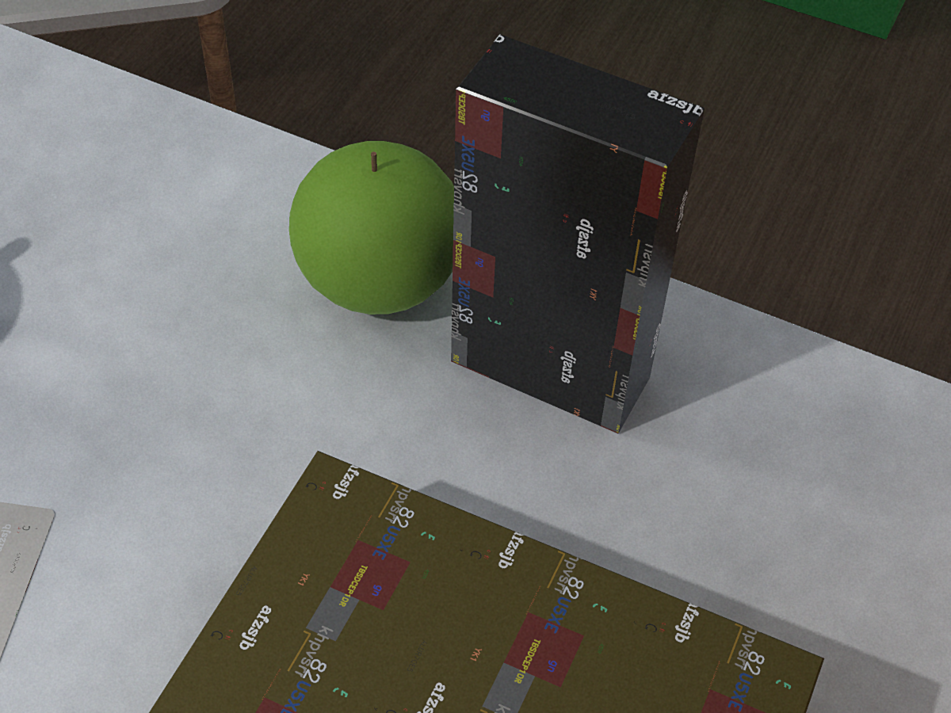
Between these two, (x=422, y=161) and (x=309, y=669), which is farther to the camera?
(x=422, y=161)

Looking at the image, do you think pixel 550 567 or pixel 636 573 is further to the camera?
pixel 636 573

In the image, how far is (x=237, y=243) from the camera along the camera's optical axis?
2.338 ft

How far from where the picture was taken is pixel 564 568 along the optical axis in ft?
1.750

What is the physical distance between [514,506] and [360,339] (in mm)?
117

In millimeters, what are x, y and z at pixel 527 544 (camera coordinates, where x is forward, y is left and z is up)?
(539, -20, -71)

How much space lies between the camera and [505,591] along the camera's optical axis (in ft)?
1.728

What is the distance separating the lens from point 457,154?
0.562 m

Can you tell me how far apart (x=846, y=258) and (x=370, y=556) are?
4.951 ft

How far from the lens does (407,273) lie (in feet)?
2.102

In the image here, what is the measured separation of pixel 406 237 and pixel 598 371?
0.343ft

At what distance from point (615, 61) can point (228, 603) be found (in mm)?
1755

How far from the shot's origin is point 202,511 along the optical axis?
24.29 inches

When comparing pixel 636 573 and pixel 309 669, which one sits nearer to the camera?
pixel 309 669

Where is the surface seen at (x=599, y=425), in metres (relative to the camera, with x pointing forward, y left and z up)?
(0.650, -0.057, -0.032)

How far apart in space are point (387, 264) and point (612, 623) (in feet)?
0.659

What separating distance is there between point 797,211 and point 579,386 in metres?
1.419

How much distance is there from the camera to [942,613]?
595mm

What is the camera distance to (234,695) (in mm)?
499

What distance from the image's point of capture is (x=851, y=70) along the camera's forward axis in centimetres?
216.3

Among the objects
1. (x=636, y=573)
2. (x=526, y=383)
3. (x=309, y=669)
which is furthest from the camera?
(x=526, y=383)

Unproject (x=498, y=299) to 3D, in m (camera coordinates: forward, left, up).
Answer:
(0.617, -0.010, 0.025)

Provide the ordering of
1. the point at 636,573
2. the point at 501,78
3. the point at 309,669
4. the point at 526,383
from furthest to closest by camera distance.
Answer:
the point at 526,383 → the point at 636,573 → the point at 501,78 → the point at 309,669
